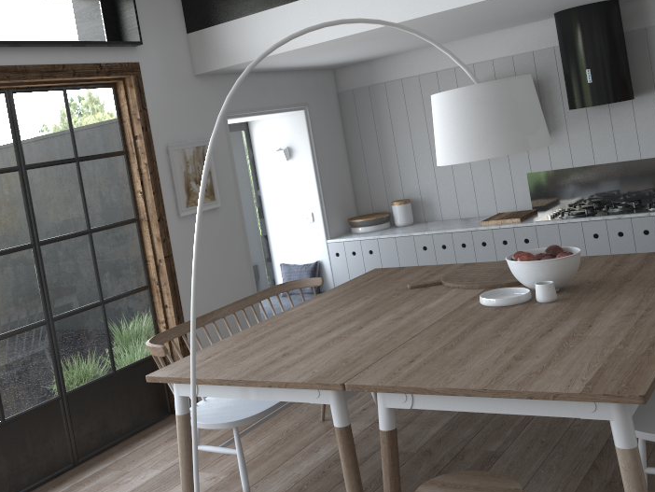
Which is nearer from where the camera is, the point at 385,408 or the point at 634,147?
the point at 385,408

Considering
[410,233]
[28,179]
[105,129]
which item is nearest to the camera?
[28,179]

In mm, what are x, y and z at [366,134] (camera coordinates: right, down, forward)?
(326, -947, 7054)

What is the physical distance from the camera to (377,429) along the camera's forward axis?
455 centimetres

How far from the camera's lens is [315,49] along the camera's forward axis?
209 inches

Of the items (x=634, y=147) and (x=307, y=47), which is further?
(x=634, y=147)

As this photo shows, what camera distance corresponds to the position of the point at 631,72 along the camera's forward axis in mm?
5934

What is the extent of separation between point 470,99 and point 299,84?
3.56 metres

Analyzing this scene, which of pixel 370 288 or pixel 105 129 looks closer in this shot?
pixel 370 288

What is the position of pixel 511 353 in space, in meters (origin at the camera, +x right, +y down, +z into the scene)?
(0.62, 0.36, 2.93)

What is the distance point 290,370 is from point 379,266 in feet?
11.5

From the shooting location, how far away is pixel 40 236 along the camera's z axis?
4.48 meters

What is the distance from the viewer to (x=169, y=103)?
525 cm

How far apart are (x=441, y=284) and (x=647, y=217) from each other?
6.44 ft

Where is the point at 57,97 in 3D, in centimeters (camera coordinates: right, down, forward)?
(-158, -86, 463)

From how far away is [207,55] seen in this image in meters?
5.39

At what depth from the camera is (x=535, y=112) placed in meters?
3.26

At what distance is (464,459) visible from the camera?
4015 millimetres

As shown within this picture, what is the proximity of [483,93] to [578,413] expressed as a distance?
4.11 ft

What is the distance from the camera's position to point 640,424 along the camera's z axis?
2.95 meters

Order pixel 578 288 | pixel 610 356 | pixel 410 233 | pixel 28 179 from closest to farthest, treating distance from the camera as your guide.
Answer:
pixel 610 356, pixel 578 288, pixel 28 179, pixel 410 233

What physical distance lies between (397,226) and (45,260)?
3.22m

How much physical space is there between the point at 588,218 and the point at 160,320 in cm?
290
